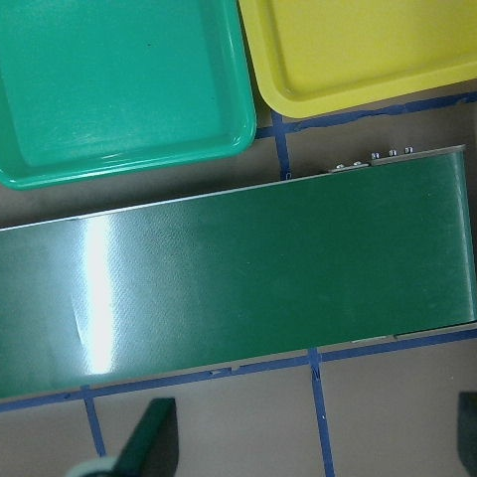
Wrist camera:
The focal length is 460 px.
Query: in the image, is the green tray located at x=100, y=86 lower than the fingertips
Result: no
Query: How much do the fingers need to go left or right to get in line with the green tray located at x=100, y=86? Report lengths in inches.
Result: 7.2 inches to the left
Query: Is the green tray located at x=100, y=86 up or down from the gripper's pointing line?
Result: up
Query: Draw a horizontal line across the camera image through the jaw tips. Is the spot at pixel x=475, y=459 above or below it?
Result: below
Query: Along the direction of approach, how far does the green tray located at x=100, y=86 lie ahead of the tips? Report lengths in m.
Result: 0.295 meters
